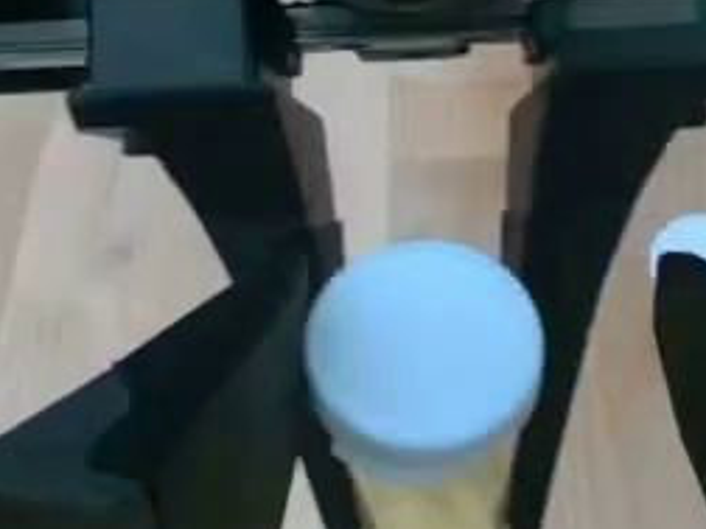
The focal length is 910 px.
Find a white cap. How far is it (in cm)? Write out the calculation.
Position in the image: (427, 323)
Edge pixels: (319, 406), (533, 308)
Size in the image = sqrt((533 - 319)^2 + (406 - 308)^2) = 235 px
Actual size: about 2.5 cm
Distance = focal length * actual size / size in the image = 910 * 2.5 / 235 = 9.7 cm
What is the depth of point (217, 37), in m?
0.116
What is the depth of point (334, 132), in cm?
33.2
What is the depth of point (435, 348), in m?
0.097
